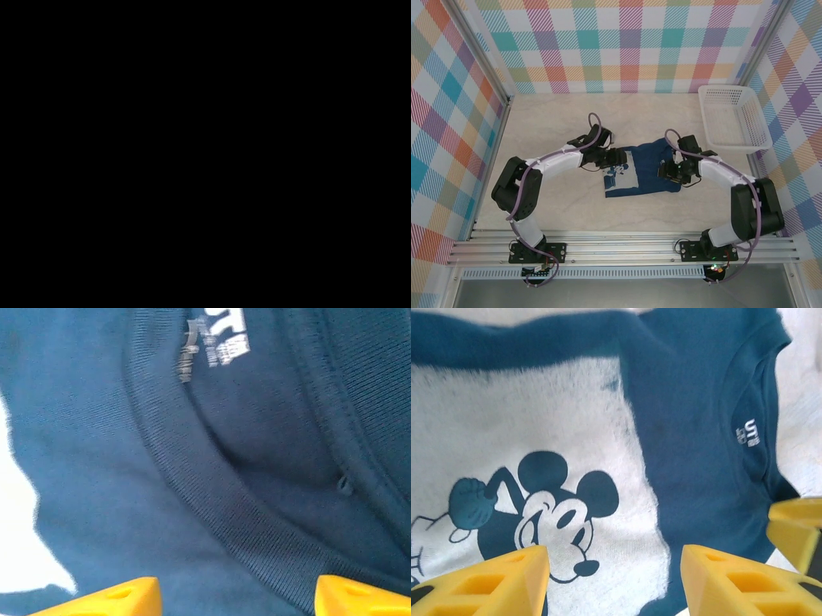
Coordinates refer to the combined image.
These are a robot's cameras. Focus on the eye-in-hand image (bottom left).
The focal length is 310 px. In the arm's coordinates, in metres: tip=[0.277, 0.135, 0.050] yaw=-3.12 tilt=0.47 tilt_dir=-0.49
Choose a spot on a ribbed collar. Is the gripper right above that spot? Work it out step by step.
Ribbed collar: at (243, 522)
Where the gripper would land: (250, 573)
Offset right in the image ≈ -0.004 m
Offset up in the image ≈ 0.017 m
Image right, in the arm's axes = (cos(yaw), sin(yaw)) = (cos(-3.12), sin(-3.12)) = (-1.000, -0.022)
Image up, in the arm's axes = (-sin(yaw), cos(yaw)) = (0.022, -1.000)
Move = offset right × image right + offset up × image up = -0.004 × (-1.000, -0.022) + 0.017 × (0.022, -1.000) = (0.004, -0.017) m
New position = tip + move = (0.277, 0.135) + (0.004, -0.017) = (0.281, 0.118) m
Distance to move = √(0.004² + (-0.017)²) = 0.017 m
Lined up (within 0.02 m)? 0.017 < 0.02, so yes
